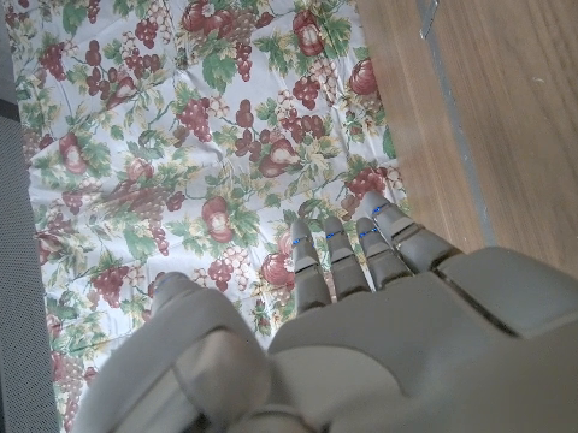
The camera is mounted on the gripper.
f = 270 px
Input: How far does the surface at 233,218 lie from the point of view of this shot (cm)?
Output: 59.4cm.
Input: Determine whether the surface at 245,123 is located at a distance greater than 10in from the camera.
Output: Yep.
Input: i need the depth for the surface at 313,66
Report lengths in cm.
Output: 58.3cm.
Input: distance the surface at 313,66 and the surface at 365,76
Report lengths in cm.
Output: 11.2cm.
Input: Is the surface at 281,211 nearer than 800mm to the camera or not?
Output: Yep.
